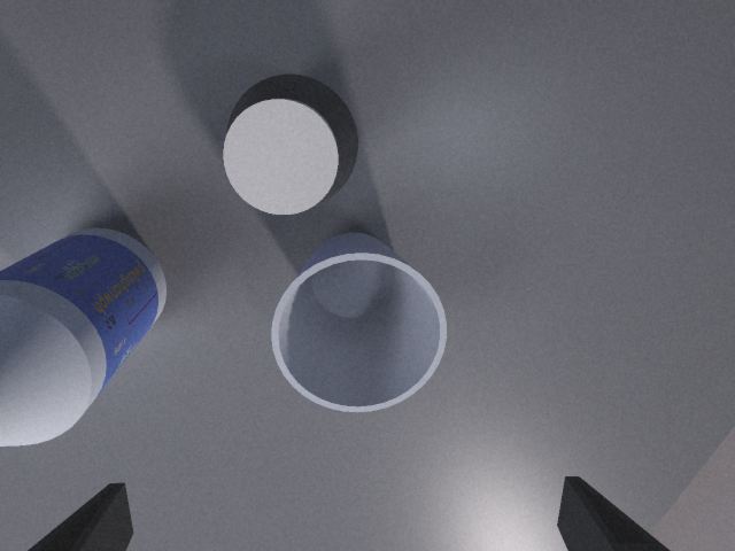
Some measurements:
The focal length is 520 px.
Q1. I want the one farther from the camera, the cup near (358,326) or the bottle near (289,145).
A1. cup

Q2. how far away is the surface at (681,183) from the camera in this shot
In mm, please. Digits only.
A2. 297

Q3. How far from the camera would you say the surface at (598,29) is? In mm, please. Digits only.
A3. 267

